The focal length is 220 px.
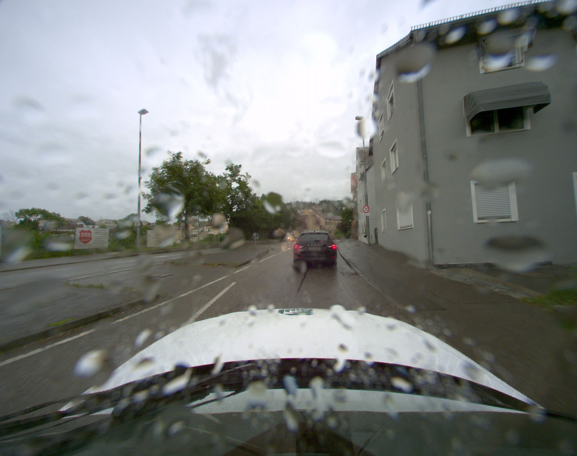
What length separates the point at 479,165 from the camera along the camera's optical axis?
22.5 ft

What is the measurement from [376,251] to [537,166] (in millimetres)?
6880

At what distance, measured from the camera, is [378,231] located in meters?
15.6

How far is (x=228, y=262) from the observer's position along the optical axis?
29.3 feet

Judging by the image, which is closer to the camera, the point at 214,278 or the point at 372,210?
the point at 214,278

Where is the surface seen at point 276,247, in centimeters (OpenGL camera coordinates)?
(-137, -180, -1879)

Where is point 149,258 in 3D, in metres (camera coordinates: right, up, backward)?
(-7.75, -1.69, -11.71)

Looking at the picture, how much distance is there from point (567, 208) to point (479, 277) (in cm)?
374

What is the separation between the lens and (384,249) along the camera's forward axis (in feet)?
40.6

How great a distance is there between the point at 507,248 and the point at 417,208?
269 cm

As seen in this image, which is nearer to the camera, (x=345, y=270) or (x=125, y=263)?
(x=345, y=270)

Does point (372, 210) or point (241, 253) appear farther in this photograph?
point (372, 210)

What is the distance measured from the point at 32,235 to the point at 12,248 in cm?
412

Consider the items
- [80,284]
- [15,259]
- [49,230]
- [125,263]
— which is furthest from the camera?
[49,230]

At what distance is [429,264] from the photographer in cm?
689

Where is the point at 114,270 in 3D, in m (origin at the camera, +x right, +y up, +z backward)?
(-6.75, -1.62, -8.19)

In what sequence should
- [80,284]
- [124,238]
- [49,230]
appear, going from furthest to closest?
[124,238], [49,230], [80,284]

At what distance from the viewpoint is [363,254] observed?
10.8 metres

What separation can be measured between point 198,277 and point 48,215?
8480 cm

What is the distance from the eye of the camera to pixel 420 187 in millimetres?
7197

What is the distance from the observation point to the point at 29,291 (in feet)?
15.7

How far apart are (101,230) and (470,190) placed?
22939 millimetres

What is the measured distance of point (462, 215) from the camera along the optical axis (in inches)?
271
